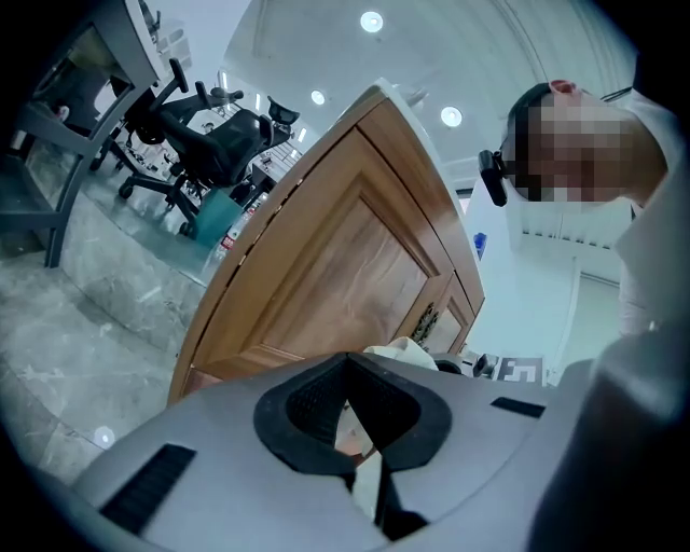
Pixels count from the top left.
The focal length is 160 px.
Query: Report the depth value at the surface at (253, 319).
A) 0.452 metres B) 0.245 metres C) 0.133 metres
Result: C
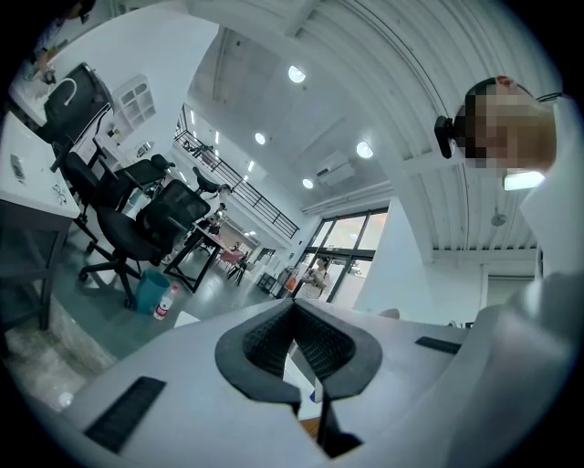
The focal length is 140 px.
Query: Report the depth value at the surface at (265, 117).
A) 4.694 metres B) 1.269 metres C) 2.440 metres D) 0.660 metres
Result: A
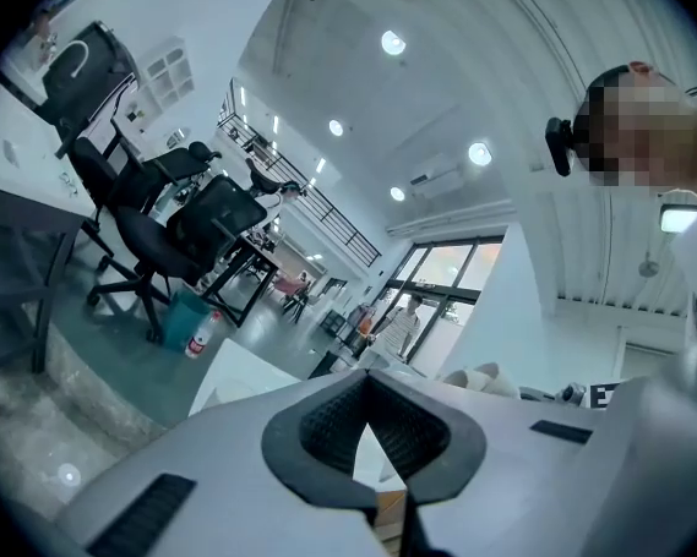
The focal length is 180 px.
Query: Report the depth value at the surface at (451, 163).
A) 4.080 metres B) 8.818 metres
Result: A
